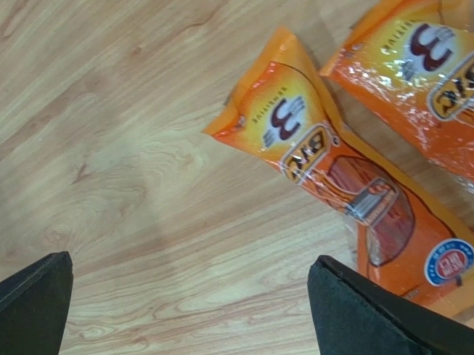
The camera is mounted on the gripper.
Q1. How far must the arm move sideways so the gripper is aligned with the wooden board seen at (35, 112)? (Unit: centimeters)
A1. Maybe 13.7 cm to the left.

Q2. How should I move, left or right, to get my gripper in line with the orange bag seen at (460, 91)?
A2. Pretty sure it's right.

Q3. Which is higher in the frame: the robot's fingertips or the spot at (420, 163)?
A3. The spot at (420, 163) is higher in the frame.

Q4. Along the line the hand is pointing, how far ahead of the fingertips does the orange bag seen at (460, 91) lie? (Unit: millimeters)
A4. About 81 mm along the axis.

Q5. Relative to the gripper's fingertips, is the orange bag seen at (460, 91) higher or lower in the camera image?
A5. In the camera image, the orange bag seen at (460, 91) appears higher than the gripper's fingertips.

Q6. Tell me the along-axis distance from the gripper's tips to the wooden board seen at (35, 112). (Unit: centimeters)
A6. 25.1 cm in the pointing direction.

